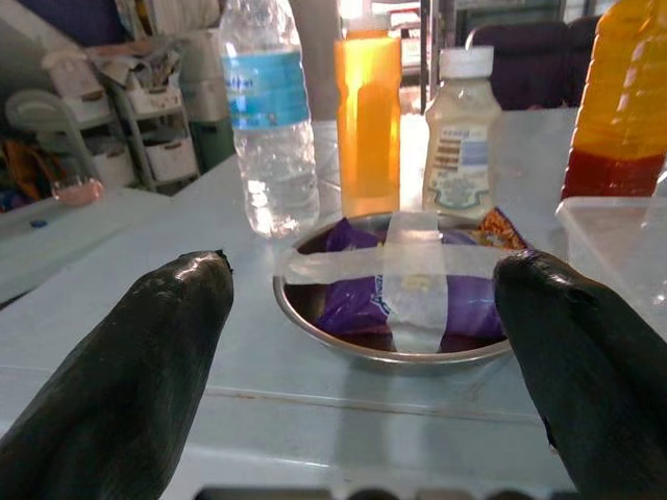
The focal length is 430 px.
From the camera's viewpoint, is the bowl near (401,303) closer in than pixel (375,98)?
yep
